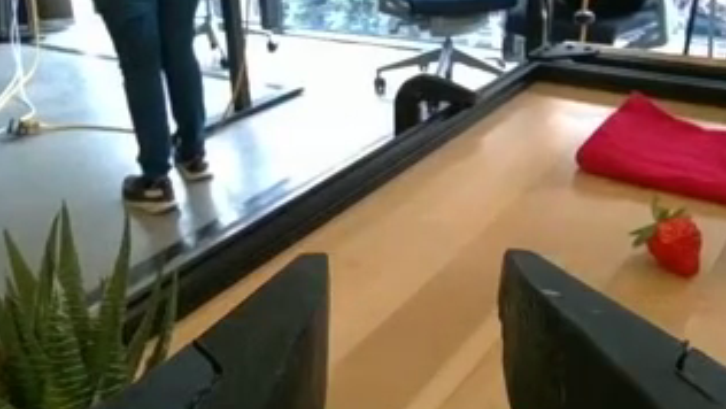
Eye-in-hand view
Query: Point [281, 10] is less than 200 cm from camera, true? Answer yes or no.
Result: no
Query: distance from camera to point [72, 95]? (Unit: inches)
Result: 140.5 in
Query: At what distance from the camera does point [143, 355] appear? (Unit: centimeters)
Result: 27.7 cm
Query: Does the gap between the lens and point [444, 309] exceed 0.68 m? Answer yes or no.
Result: no
